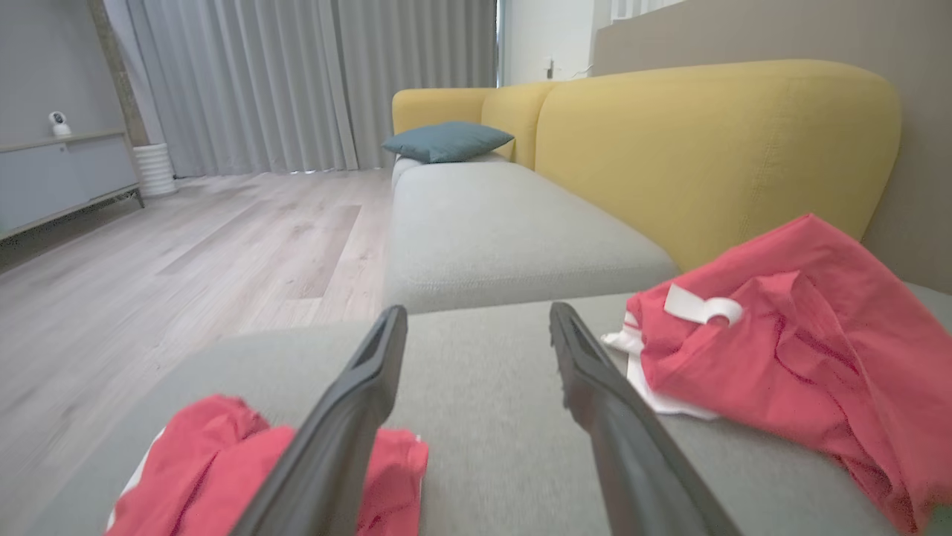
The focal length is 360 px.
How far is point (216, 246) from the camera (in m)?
1.69
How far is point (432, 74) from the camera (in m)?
3.28
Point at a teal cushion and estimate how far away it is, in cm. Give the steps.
Position in the image: (445, 140)
Edges: (382, 145), (514, 139)
Apparent size = √((514 - 382)² + (145 - 139)²) = 132 px
Physical size ≈ 64.6 cm
Distance from the camera = focal length × physical size / apparent size = 360 × 64.6 / 132 = 176.2 cm
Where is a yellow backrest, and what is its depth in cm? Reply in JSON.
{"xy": [706, 148], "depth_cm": 65.5}
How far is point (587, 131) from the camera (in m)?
1.10
